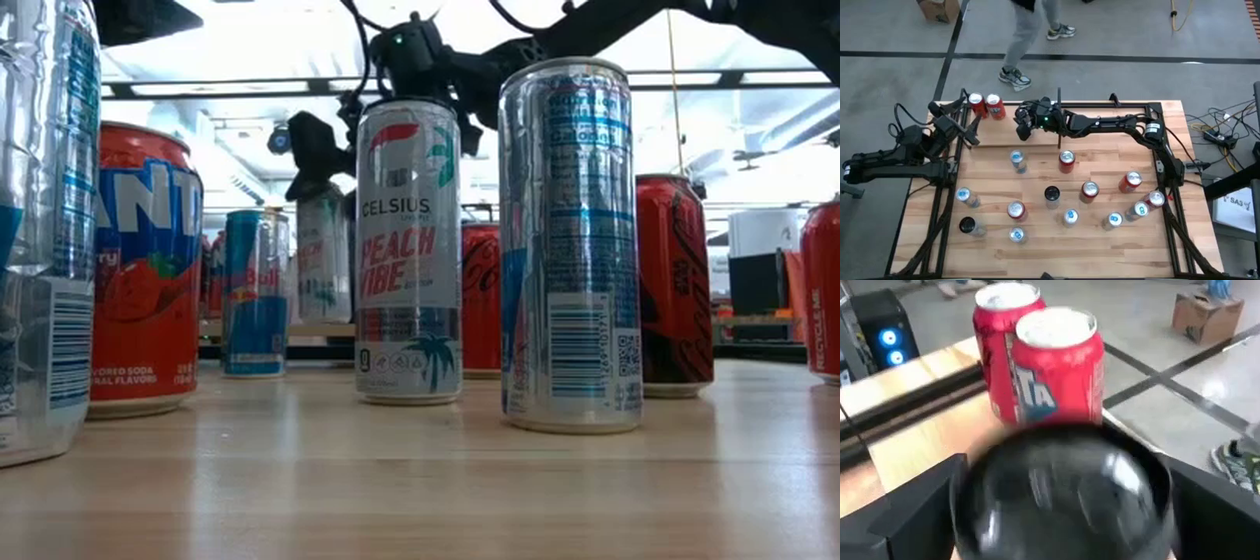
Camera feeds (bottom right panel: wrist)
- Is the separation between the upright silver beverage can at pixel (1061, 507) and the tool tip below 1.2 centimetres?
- no
